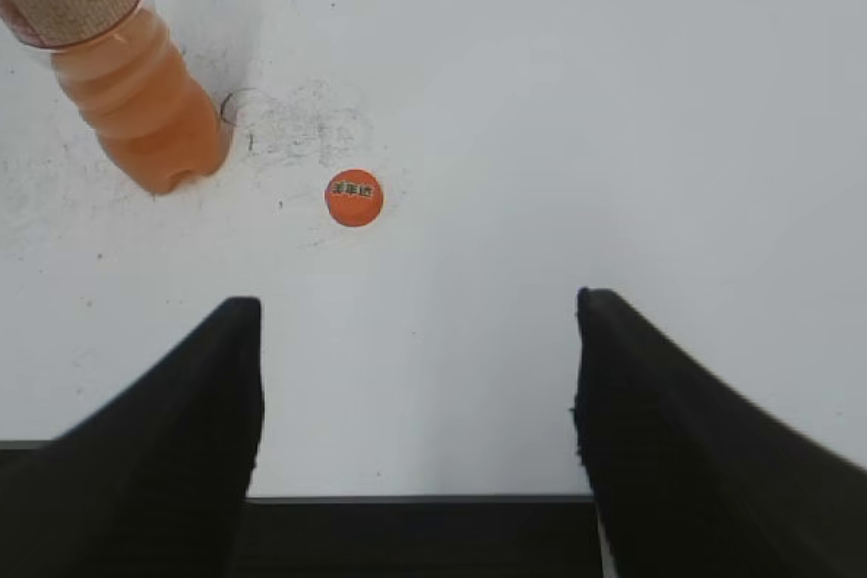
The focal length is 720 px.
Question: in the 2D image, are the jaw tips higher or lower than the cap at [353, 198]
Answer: Lower.

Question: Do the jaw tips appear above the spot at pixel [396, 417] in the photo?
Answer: Yes.

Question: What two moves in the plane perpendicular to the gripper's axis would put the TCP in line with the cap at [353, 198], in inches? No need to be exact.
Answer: Left 1in / down 3in.

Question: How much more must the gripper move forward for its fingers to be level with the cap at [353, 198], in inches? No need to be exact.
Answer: 9in.

